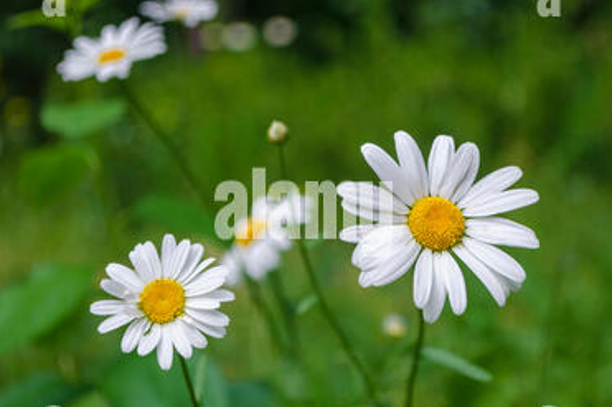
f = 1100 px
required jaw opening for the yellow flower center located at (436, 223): 1.4 cm
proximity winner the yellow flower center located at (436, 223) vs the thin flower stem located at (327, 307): the yellow flower center
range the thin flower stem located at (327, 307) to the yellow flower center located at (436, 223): 6.0 cm
